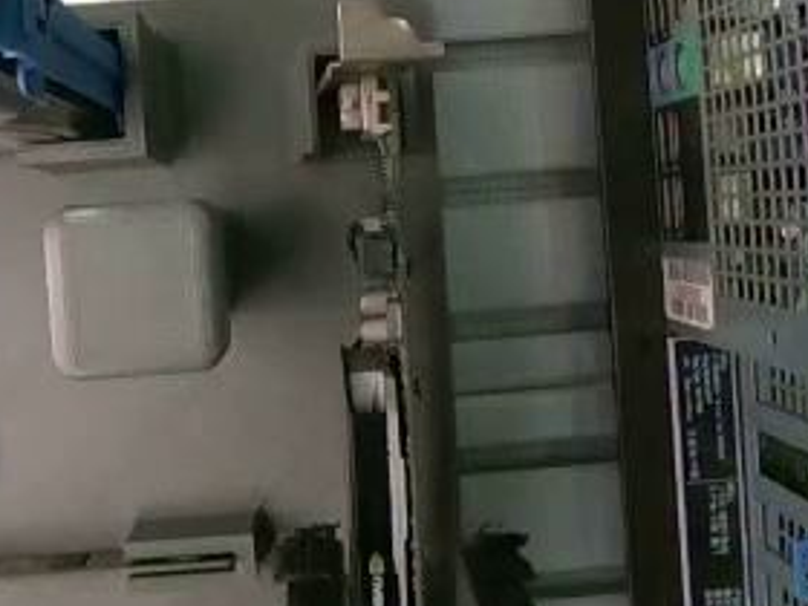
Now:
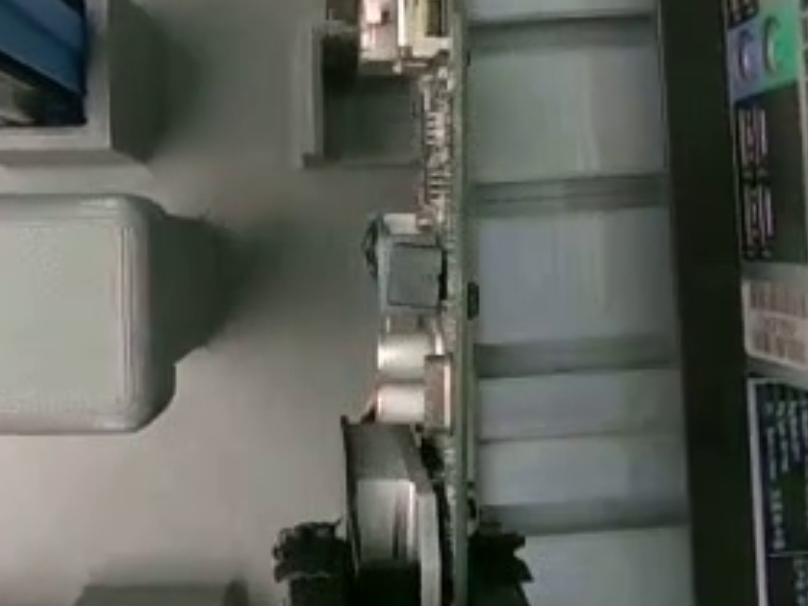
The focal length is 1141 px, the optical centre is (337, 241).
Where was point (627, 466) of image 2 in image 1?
[571, 411]
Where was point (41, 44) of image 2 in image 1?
[93, 76]
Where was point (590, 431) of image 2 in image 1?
[540, 383]
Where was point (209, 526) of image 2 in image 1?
[224, 468]
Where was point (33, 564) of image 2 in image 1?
[77, 503]
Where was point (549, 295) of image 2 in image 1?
[505, 271]
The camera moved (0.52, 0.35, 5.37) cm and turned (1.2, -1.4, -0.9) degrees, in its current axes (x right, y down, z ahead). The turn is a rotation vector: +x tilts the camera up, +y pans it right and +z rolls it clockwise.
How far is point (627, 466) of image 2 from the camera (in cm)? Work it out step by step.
Match in image 1: (571, 411)
Lens distortion: small
Without the rotation = (571, 411) rotated by (-1.2, 1.4, 0.9) degrees = (598, 440)
Disparity in x = 598 − 627 = -29 px
Pixels from centre = 598 − 337 = 261 px
Depth = (focal length × move right − pixels from centre × move ahead) ÷ disparity = (1141 × 0.52 − 261 × 5.37) ÷ (-29) = (593.32 − 1401.57) ÷ (-29) = -808.25 ÷ (-29) = 27.9 cm
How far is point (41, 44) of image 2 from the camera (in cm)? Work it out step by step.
Match in image 1: (93, 76)
Lens distortion: small
Without the rotation = (93, 76) rotated by (-1.2, 1.4, 0.9) degrees = (125, 98)
Disparity in x = 125 − 41 = 84 px
Pixels from centre = 125 − 337 = -212 px
Depth = (focal length × move right − pixels from centre × move ahead) ÷ disparity = (1141 × 0.52 − (-212) × 5.37) ÷ 84 = (593.32 − (-1138.44)) ÷ 84 = 1731.76 ÷ 84 = 20.6 cm
